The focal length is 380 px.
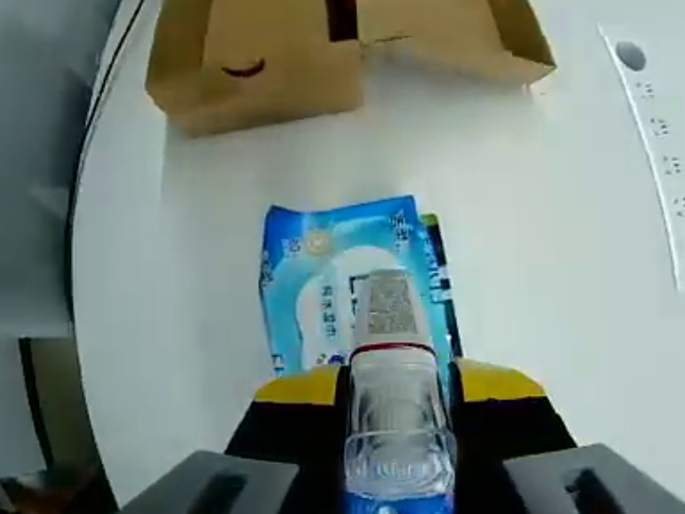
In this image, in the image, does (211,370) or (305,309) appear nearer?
(305,309)

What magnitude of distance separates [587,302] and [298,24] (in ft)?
1.17

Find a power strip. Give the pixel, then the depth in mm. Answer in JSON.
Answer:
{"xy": [657, 163], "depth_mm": 252}

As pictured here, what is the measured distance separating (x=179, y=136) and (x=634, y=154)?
0.42m

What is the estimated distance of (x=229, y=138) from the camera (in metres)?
0.30

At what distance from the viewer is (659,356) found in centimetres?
23.6

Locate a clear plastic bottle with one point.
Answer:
(395, 443)

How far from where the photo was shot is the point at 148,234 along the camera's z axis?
0.981 ft

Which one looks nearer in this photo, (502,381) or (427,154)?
(502,381)

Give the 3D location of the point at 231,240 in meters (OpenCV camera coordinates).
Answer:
(-0.089, -0.011, 0.290)

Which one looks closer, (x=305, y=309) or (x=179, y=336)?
(x=305, y=309)

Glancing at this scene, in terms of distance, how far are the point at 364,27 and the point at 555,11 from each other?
0.24 metres

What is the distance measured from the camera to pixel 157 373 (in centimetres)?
28.5

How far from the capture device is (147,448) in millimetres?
280

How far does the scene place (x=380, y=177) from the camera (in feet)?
0.92

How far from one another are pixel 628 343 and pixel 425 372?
0.26 metres

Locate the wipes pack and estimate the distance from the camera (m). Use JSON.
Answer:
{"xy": [345, 298], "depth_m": 0.236}

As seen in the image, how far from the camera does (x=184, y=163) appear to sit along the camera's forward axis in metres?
0.30

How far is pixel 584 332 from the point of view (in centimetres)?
24.9

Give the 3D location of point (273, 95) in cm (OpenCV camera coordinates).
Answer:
(-5.2, -11.3, 24.8)
